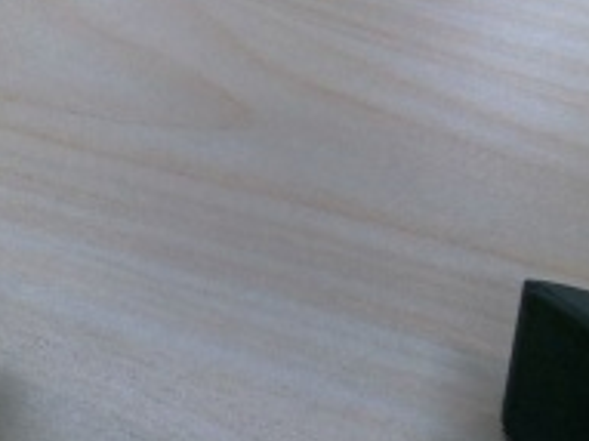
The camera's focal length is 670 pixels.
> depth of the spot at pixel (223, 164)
Somewhere near 12.6 centimeters.
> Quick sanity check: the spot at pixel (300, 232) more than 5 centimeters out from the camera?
yes
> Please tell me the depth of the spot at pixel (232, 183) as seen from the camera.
Estimated at 12.4 centimeters.
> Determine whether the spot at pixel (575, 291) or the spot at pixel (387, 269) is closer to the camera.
It looks like the spot at pixel (575, 291) is nearer.
